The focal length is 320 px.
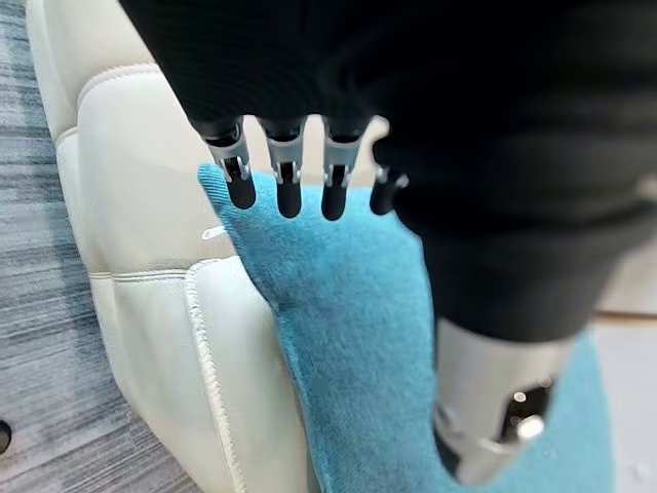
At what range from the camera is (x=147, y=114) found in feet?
0.865

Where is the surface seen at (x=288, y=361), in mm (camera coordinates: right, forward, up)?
(-31, 212, -64)

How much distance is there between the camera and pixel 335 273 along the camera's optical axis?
207 millimetres

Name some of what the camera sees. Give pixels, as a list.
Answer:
- blue cushion (360,339)

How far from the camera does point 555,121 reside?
0.046 meters

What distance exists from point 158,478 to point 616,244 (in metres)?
0.810

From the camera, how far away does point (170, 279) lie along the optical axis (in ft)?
0.977

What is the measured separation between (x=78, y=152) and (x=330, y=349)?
1.113ft

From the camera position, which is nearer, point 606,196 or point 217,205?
point 606,196

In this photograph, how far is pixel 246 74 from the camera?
0.073 metres

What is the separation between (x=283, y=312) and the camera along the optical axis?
204mm

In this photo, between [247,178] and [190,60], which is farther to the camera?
[247,178]

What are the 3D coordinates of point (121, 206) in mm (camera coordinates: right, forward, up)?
(-196, 295, 53)

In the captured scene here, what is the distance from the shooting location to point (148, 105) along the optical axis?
0.262 metres

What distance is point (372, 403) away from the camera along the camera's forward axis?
0.656 feet

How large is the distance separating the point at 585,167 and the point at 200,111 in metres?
0.090

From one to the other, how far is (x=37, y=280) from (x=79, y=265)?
5.8 cm

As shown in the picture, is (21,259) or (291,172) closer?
(291,172)
